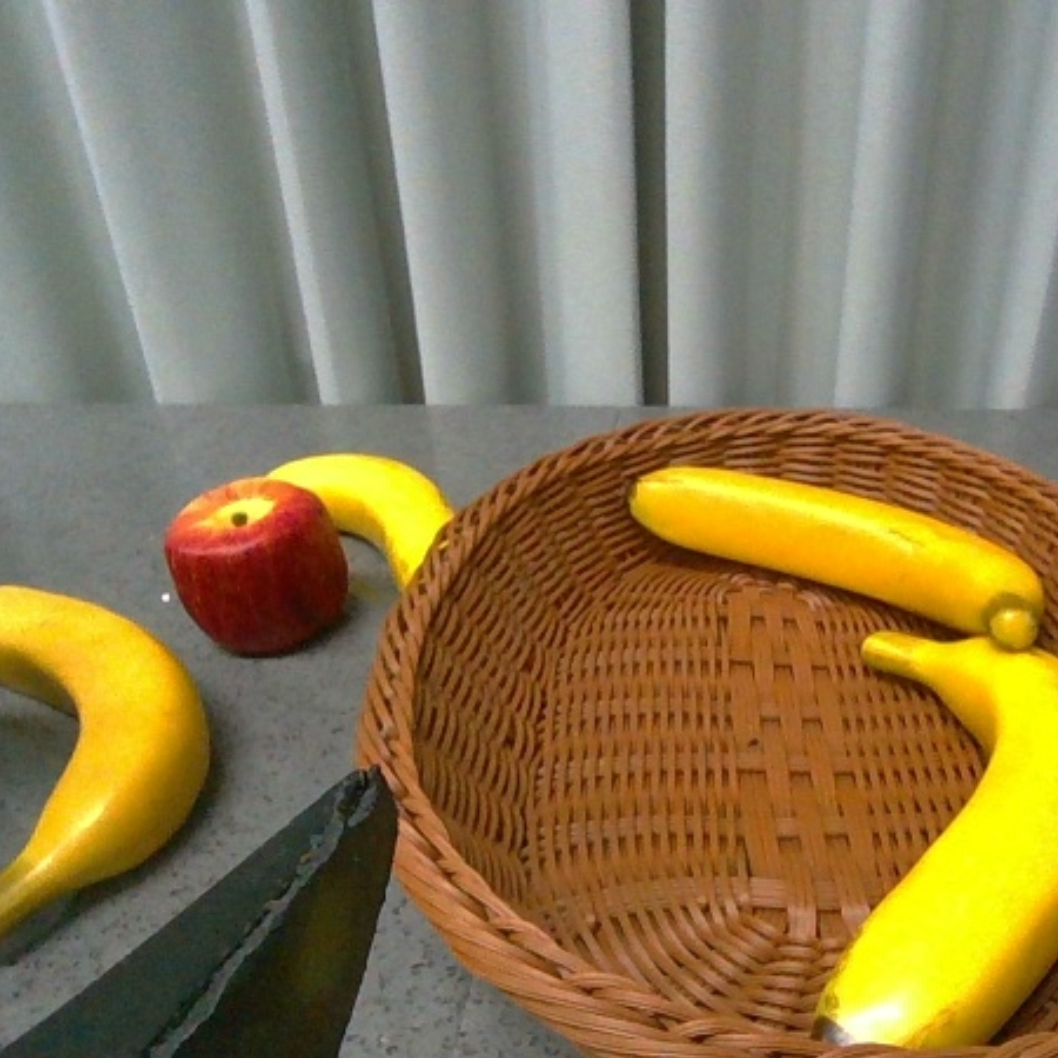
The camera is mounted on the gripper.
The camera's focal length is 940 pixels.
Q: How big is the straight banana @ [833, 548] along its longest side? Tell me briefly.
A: 175 millimeters, roughly.
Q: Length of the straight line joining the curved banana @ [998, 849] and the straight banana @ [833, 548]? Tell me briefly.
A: Best guess: 172 millimeters.
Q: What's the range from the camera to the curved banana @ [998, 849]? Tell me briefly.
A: 235 millimeters, roughly.
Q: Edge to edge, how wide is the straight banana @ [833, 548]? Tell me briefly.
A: Maybe 39 millimeters.
